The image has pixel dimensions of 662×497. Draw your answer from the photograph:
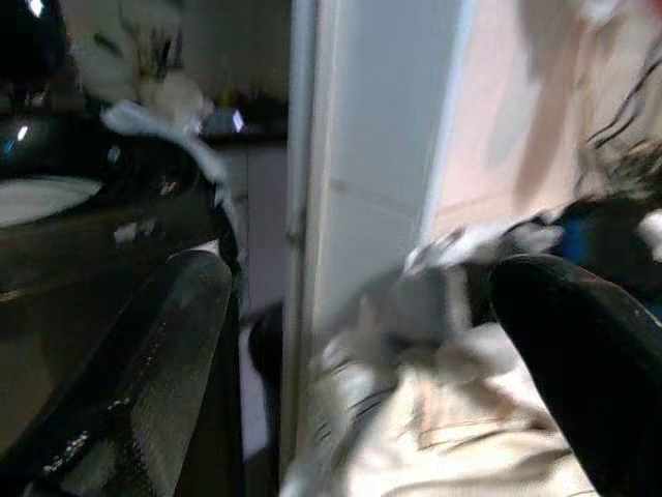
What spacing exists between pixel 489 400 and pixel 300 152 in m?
0.340

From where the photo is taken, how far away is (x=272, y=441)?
29.39 inches

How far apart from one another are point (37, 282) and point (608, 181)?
2.554 ft

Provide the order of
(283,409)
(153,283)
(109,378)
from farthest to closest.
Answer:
(283,409) > (153,283) > (109,378)

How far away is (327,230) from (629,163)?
54.5cm

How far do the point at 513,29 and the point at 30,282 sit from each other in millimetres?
486

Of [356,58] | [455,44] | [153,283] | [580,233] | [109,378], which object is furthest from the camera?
[356,58]

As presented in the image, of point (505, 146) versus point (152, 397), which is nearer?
point (152, 397)

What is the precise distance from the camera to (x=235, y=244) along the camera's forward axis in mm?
512

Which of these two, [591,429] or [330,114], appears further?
[330,114]

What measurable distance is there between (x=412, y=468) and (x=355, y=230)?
0.287 meters

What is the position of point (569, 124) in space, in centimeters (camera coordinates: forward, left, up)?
(55.8, -32.5, 15.9)

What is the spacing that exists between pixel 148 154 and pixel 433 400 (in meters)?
0.454

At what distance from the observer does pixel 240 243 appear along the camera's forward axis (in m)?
0.521

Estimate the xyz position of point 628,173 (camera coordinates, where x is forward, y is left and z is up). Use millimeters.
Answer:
(682, -494, 114)

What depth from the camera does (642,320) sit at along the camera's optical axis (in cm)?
6.6

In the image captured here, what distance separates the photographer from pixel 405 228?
1.362ft

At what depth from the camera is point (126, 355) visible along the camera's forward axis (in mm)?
60

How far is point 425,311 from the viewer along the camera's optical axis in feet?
0.810

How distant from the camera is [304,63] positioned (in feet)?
1.439

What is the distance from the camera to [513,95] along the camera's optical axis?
0.430 metres

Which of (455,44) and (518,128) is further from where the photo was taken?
(518,128)

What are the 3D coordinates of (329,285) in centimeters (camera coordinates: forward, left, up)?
(51.2, -0.3, -5.1)
